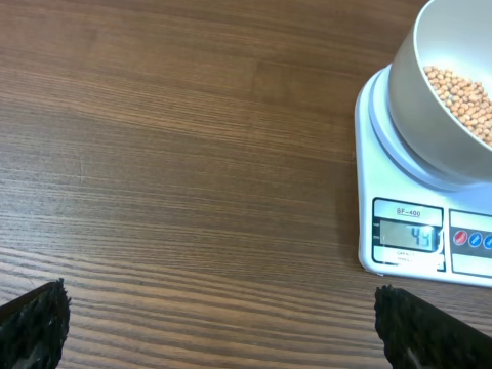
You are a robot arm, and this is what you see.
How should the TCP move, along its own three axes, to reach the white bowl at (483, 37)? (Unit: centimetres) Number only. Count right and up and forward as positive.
[23.2, 6.1, 26.2]

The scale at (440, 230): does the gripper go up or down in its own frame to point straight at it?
down

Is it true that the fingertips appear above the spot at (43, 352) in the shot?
yes

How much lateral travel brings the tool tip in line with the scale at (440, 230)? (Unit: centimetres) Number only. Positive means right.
18.1

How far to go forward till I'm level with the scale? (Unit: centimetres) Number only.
16.8

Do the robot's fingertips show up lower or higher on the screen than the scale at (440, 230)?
lower

